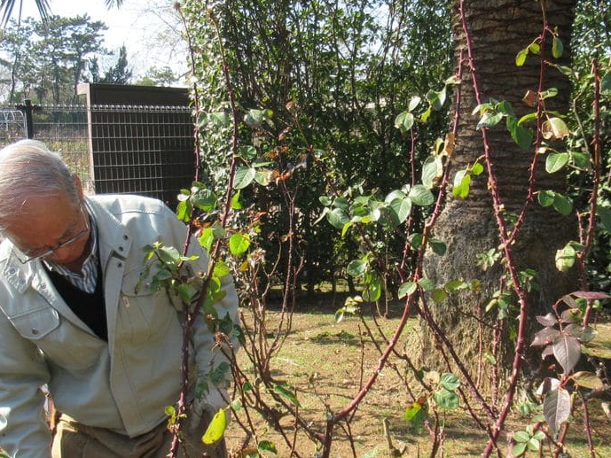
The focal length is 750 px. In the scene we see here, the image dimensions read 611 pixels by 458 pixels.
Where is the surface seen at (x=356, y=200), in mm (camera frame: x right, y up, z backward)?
(124, 68, -1815)

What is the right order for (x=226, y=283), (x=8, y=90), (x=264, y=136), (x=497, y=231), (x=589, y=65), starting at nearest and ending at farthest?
(x=226, y=283) → (x=497, y=231) → (x=589, y=65) → (x=264, y=136) → (x=8, y=90)

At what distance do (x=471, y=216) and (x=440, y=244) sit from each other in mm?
2761

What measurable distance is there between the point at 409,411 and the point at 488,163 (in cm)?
61

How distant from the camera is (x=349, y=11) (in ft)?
25.6

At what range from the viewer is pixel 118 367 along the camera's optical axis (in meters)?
2.18

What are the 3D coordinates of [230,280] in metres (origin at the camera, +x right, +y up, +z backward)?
(-0.22, -0.15, -2.22)

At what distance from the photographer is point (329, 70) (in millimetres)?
7796

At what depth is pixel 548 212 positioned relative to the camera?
14.4ft

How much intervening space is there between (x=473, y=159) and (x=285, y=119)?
284 centimetres

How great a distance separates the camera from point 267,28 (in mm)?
7596

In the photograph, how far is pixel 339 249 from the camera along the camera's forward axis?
6.99 meters

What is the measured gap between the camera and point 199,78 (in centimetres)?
798

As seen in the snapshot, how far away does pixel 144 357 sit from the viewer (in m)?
2.21

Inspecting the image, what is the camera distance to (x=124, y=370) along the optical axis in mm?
2196

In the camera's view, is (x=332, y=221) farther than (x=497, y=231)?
No

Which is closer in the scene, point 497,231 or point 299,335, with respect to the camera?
point 497,231

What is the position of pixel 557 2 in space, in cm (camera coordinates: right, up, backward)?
(146, 131, -433)

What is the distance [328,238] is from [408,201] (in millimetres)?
6230

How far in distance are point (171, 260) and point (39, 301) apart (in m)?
0.52

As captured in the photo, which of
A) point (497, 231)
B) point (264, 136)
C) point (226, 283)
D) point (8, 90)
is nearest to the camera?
point (226, 283)

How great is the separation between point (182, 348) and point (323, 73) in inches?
238
